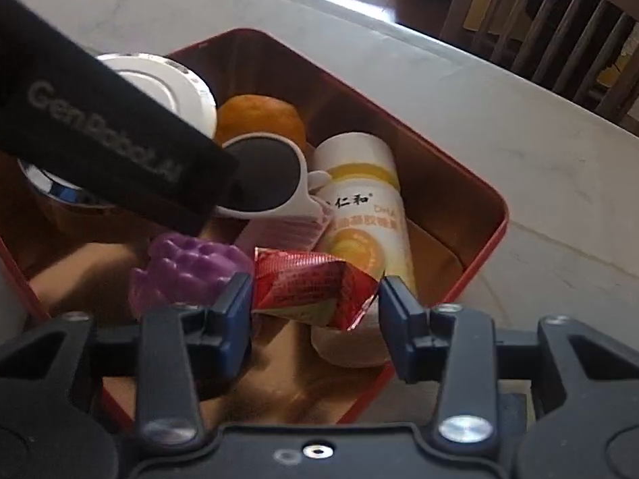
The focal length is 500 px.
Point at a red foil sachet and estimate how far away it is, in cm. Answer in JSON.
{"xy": [310, 283], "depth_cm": 13.9}
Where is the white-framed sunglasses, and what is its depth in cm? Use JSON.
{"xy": [263, 175], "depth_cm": 21.4}
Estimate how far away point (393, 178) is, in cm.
23.6
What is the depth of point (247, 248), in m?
0.20
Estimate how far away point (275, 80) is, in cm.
28.1
